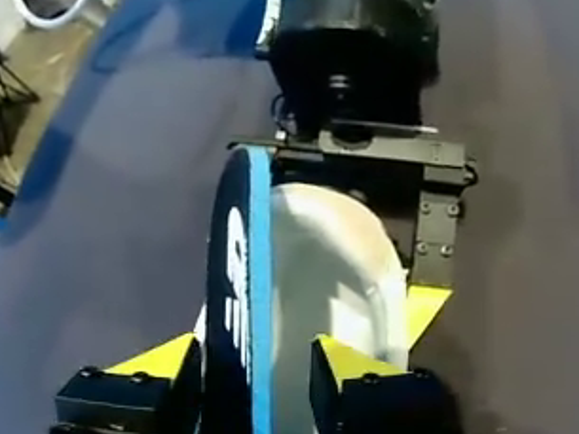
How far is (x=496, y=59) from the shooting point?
26.7 centimetres

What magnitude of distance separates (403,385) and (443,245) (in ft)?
0.349

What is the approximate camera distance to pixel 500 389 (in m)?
0.187

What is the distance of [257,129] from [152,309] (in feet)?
0.506

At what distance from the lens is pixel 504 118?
0.248 meters

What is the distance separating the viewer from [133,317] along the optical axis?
0.868ft

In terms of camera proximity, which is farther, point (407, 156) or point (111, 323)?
point (111, 323)

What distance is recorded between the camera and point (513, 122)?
0.245m

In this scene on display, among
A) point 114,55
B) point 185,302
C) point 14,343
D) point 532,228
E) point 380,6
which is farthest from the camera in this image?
point 114,55

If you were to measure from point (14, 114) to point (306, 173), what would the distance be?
229.6cm

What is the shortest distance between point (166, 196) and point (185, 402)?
0.737 ft

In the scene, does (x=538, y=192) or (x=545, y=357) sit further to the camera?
(x=538, y=192)

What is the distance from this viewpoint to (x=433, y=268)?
178 mm

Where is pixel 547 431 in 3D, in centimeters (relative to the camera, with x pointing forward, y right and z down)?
(16.8, 14.8, 12.3)

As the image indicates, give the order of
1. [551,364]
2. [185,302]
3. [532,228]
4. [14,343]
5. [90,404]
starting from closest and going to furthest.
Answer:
1. [90,404]
2. [551,364]
3. [532,228]
4. [185,302]
5. [14,343]

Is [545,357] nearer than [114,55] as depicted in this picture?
Yes

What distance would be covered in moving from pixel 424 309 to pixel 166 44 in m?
0.358

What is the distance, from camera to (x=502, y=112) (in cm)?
25.0

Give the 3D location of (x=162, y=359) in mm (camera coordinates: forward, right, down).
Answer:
(101, -34, 39)

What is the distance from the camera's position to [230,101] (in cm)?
31.8

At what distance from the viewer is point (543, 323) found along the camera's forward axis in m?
0.193

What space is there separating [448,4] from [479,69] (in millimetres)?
82

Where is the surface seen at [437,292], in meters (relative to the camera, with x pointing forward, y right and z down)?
(0.173, 0.068, 0.035)
